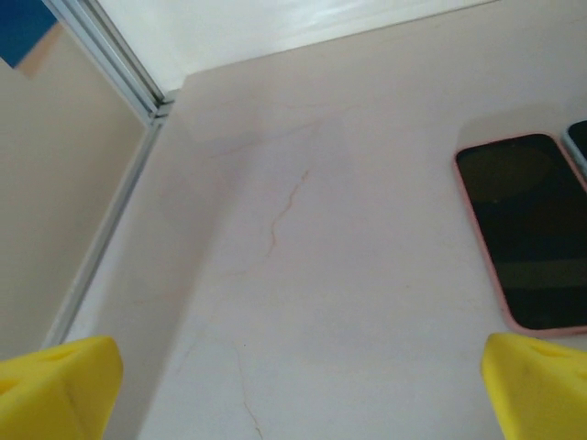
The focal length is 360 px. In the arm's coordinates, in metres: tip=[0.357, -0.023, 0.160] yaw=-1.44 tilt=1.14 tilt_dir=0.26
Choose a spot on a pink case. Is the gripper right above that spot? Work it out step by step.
Pink case: at (570, 330)
Spot straight below the gripper: (371, 434)
Offset right in the image ≈ 0.116 m
Offset up in the image ≈ 0.043 m
Image right, in the arm's axes = (cos(yaw), sin(yaw)) = (cos(-1.44), sin(-1.44)) = (0.130, -0.991)
Image up, in the arm's axes = (-sin(yaw), cos(yaw)) = (0.991, 0.130)
Move = offset right × image right + offset up × image up = 0.116 × (0.130, -0.991) + 0.043 × (0.991, 0.130) = (0.058, -0.109) m
Target = tip + move = (0.357, -0.023) + (0.058, -0.109) = (0.415, -0.132) m
Length of the move = √(0.058² + (-0.109)²) = 0.123 m
Lined up (within 0.02 m)? 0.123 ≥ 0.02, so no
